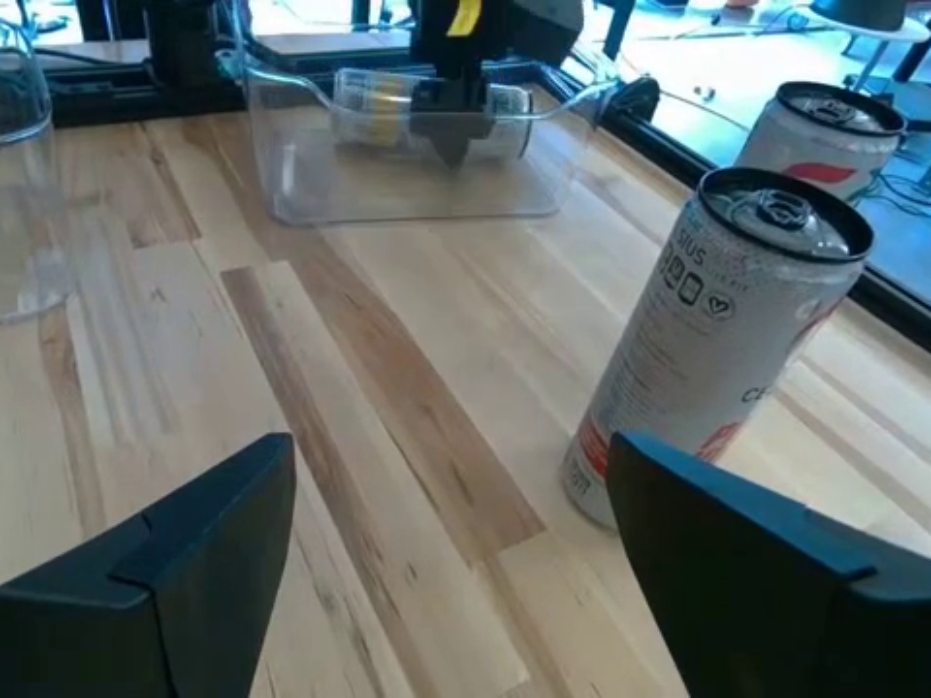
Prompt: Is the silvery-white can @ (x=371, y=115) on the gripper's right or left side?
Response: left

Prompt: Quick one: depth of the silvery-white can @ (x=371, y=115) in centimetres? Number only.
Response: 40.8

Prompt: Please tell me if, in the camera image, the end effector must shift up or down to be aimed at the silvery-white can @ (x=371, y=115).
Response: up

